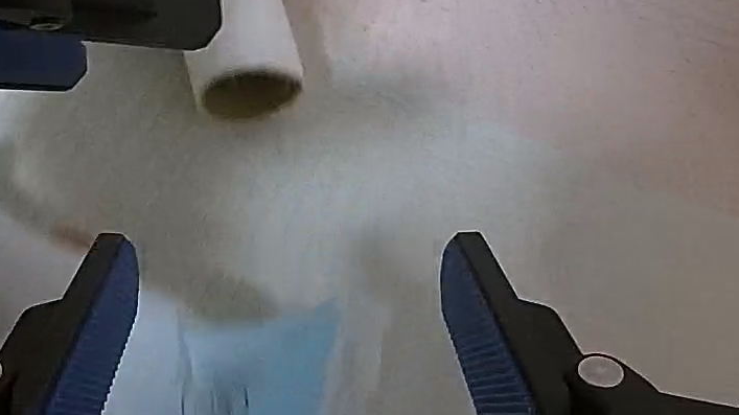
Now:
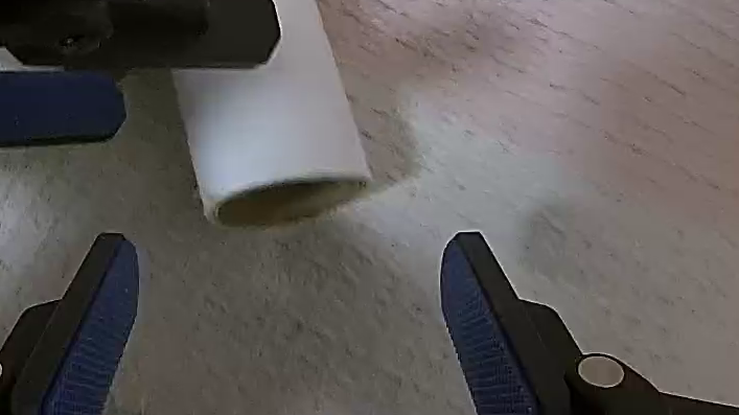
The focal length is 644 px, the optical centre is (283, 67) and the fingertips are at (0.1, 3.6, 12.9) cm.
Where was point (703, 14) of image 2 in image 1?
[548, 0]
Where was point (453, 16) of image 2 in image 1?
out of view
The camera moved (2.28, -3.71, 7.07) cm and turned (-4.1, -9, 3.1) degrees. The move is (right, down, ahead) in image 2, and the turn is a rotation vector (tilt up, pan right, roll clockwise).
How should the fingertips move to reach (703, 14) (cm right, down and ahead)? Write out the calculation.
In image 1: (548, 0)
Lens distortion: large, but it mostly cancels out here
With the camera's turn undone = (548, 0) rotated by (4.1, 9, -3.1) degrees = (674, -73)
Parallax in y = -73 − 14 = -87 px
Pixels from centre = -73 − 67 = -140 px
Depth = (focal length × move down − pixels from centre × move ahead) ÷ parallax = (644 × (-3.71) − (-140) × 7.07) ÷ (-87) = (-2389.24 − (-989.8)) ÷ (-87) = -1399.44 ÷ (-87) = 16.1 cm
Right of the camera ≈ 12.5 cm
Down from the camera ≈ -1.6 cm
From the fingertips = (right, down, depth) − fingertips = (12.5, -1.6, 16.1) − (0.1, 3.6, 12.9) = (12.4, -5.2, 3.2) cm
Would the fingertips close on that exact spot? no
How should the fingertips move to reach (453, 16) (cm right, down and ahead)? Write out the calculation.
In image 1: out of view, so can't triangulate
Estimated depth ≈ 17.4 cm
Right of the camera = (x − centre x) × depth ÷ focal length = (453 − 283) × 17.4 ÷ 644 = 4.6 cm
Down from the camera = (y − centre y) × depth ÷ focal length = (16 − 67) × 17.4 ÷ 644 = -1.4 cm
From the fingertips = (right, down, depth) − fingertips = (4.6, -1.4, 17.4) − (0.1, 3.6, 12.9) = (4.5, -5.0, 4.5) cm
Would the fingertips close on that exact spot? no
